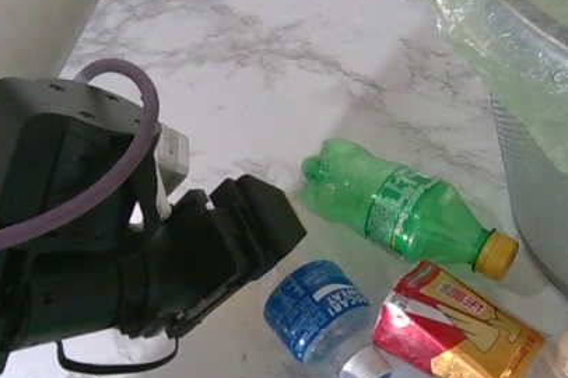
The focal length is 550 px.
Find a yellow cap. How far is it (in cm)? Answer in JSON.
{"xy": [500, 248], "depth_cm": 34.8}
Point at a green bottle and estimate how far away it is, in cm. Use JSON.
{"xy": [410, 213], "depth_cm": 36.1}
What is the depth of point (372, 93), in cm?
48.0
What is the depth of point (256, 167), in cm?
49.5
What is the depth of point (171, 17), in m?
0.611
